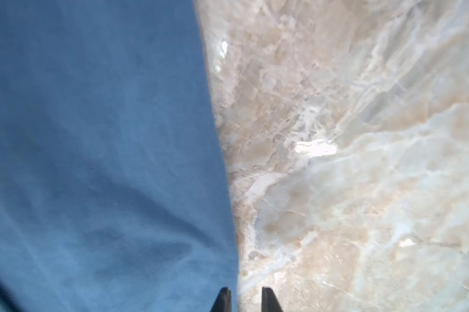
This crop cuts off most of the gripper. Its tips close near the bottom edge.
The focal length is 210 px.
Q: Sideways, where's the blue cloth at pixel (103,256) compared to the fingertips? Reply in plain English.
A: The side-to-side move that centers the gripper on the blue cloth at pixel (103,256) is 7.9 centimetres left.
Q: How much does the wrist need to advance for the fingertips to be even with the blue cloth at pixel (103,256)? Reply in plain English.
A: Ignoring sideways offset, the blue cloth at pixel (103,256) is ahead of the fingertips along the approach axis by 1.8 centimetres.
